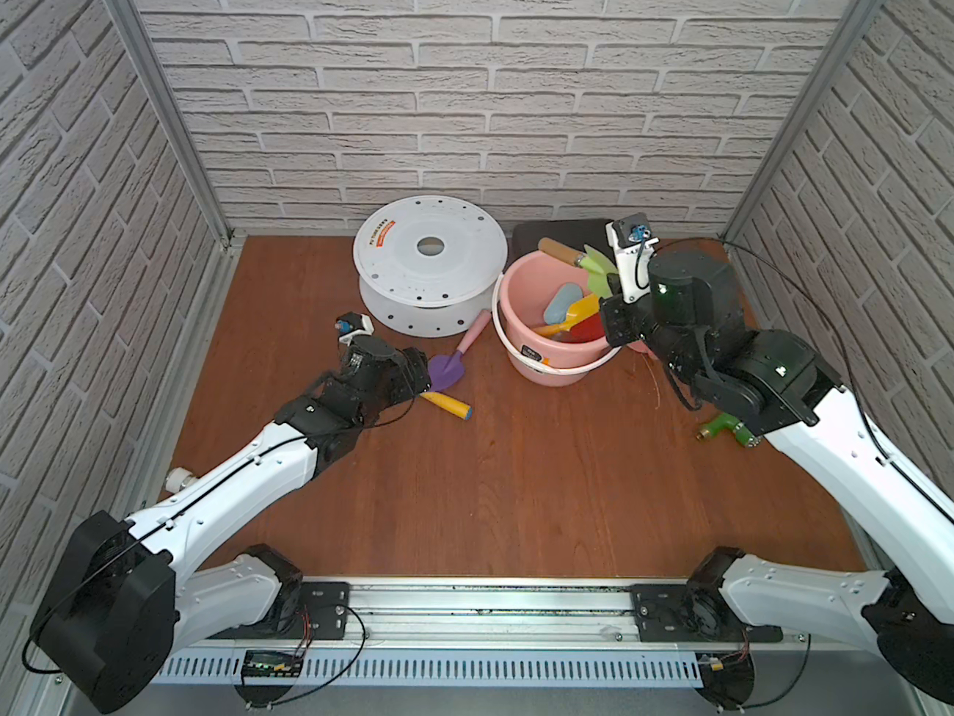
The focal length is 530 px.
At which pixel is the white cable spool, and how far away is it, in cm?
(425, 267), 104.6 cm
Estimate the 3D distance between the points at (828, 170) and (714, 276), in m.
0.704
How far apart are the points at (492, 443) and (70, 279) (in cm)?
69.5
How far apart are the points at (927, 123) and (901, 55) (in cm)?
12.6
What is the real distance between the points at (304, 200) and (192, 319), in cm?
34.8
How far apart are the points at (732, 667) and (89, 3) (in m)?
1.329
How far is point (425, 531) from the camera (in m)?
0.831
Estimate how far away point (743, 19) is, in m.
0.886
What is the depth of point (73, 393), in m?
0.775
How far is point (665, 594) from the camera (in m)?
0.776
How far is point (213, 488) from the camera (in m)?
0.487
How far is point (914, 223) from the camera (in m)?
0.770
